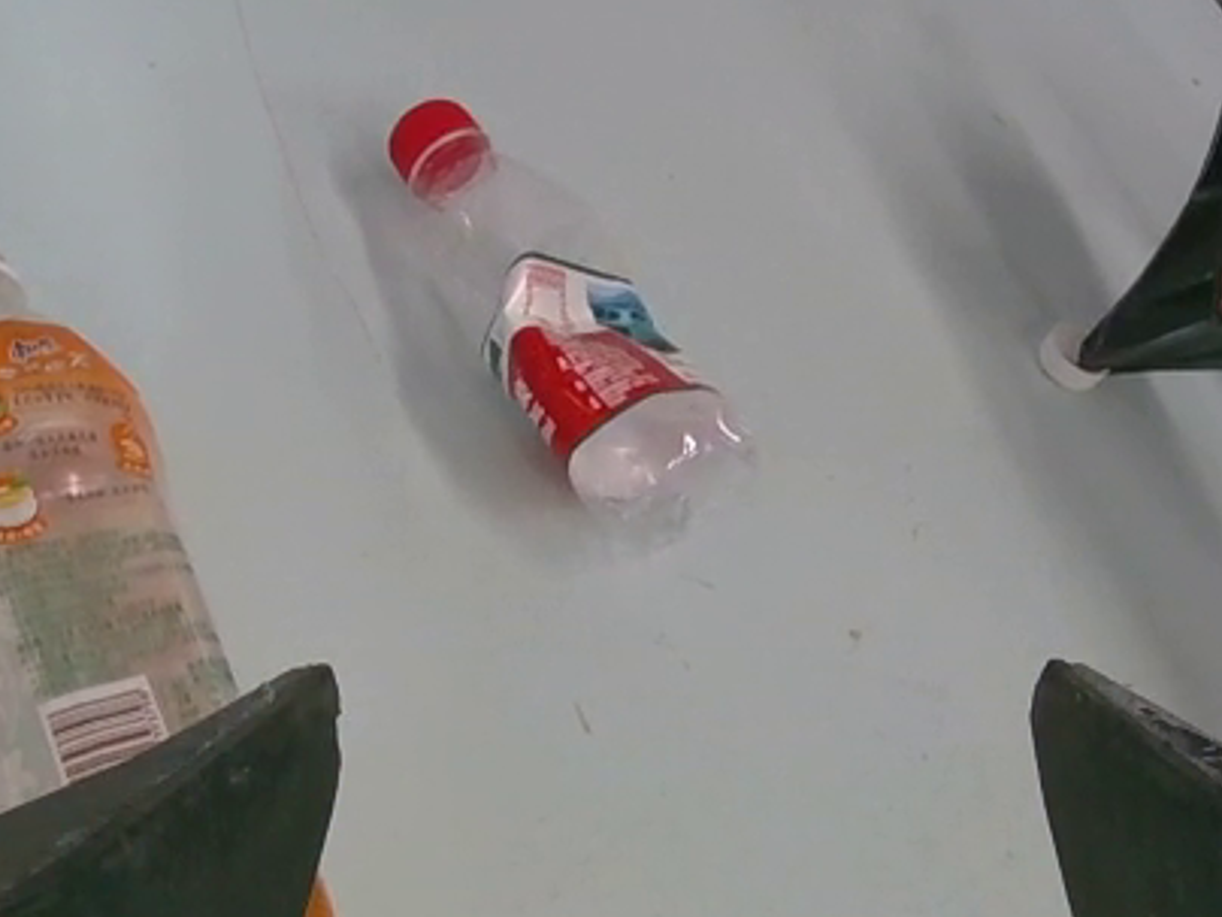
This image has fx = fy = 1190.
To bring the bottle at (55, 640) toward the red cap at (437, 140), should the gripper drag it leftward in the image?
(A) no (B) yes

A

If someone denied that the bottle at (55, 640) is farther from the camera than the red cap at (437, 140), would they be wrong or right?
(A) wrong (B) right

B

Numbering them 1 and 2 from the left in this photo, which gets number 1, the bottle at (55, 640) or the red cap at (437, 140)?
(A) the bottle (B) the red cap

A

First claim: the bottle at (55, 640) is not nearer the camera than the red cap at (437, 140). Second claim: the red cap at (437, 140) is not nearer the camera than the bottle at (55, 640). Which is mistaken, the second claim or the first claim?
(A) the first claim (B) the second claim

A

